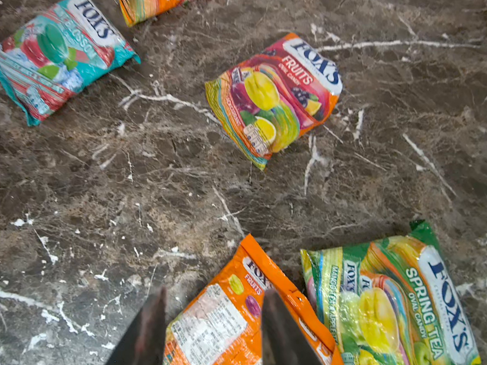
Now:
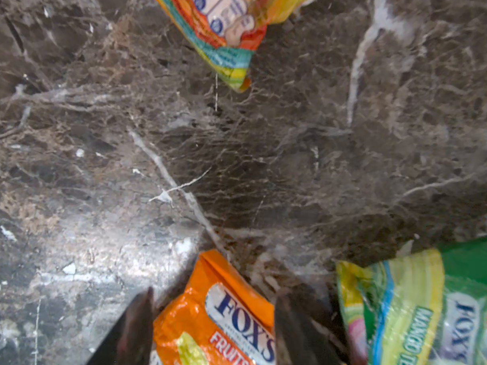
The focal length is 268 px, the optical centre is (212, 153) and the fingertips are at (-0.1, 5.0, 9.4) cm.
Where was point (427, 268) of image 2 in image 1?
[336, 251]
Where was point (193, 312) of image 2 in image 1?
[236, 266]
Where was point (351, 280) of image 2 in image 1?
[306, 256]
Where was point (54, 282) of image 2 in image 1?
[166, 256]
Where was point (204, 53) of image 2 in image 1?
[252, 158]
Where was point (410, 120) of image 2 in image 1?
[330, 196]
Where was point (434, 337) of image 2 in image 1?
[340, 279]
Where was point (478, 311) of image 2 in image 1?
[356, 267]
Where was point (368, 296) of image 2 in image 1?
[314, 263]
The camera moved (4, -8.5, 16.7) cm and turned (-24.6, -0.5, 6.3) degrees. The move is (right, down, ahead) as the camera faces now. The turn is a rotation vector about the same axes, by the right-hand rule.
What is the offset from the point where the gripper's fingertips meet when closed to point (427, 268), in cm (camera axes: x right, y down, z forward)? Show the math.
Same point in image 1: (336, 251)
Lens distortion: small
Without the rotation = (336, 251) rotated by (24.6, 0.5, -6.3) degrees = (336, 119)
Shift in y = 119 - 268 = -149 px
Pixels from centre = 119 - 153 = -34 px
Depth = (focal length · move down - pixels from centre · move ahead) / shift = (268 · (-8.5) - (-34) · 16.7) / (-149) = (-2278 - (-567.8)) / (-149) = -1710.2 / (-149) = 11.5 cm
Right of the camera ≈ 9.2 cm
Down from the camera ≈ 4.6 cm
From the fingertips = (right, down, depth) - fingertips = (9.2, 4.6, 11.5) - (-0.1, 5.0, 9.4) = (9.3, -0.4, 2.1) cm
Would the fingertips close on that exact spot? no
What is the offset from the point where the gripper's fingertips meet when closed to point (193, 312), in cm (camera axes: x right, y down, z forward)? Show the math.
Same point in image 1: (236, 266)
Lens distortion: small
Without the rotation = (236, 266) rotated by (24.6, 0.5, -6.3) degrees = (242, 142)
Shift in y = 142 - 312 = -170 px
Pixels from centre = 142 - 153 = -11 px
Depth = (focal length · move down - pixels from centre · move ahead) / shift = (268 · (-8.5) - (-11) · 16.7) / (-170) = (-2278 - (-183.7)) / (-170) = -2094.3 / (-170) = 12.3 cm
Right of the camera ≈ -0.9 cm
Down from the camera ≈ 6.8 cm
From the fingertips = (right, down, depth) - fingertips = (-0.9, 6.8, 12.3) - (-0.1, 5.0, 9.4) = (-0.8, 1.8, 2.9) cm
Would the fingertips close on that exact spot? no
